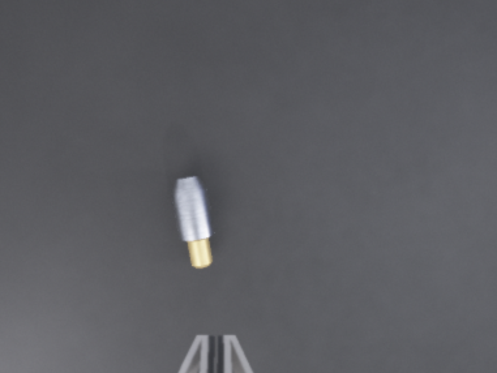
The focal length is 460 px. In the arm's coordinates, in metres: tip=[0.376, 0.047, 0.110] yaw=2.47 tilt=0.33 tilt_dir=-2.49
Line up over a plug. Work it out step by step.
Plug: pixel (193, 218)
Where the gripper would land: (200, 261)
Gap right in the picture: about -0.003 m
Gap up in the picture: about 0.020 m
Picture right, in the arm's axes = (cos(yaw), sin(yaw)) = (cos(2.47), sin(2.47)) = (-0.783, 0.622)
Picture up, in the arm's axes = (-sin(yaw), cos(yaw)) = (-0.622, -0.783)
Move = gap right * picture right + gap up * picture up = -0.003 * (-0.783, 0.622) + 0.020 * (-0.622, -0.783) = (-0.010, -0.018) m
New position = tip + move = (0.376, 0.047) + (-0.010, -0.018) = (0.366, 0.029) m
Length of the move = sqrt((-0.010)^2 + (-0.018)^2) = 0.021 m
Lined up before moving (within 0.02 m)? 0.021 >= 0.02, so no
